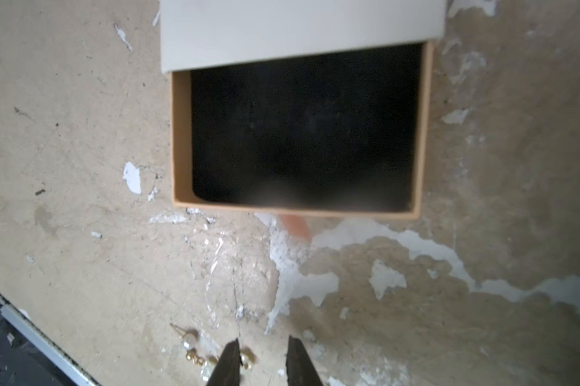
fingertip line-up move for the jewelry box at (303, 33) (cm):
1.2 to the right, 10.2 up
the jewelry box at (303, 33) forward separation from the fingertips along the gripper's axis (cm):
3.0
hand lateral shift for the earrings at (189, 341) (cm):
4.1 to the left
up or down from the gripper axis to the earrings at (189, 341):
down
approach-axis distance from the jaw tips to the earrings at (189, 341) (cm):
3.0
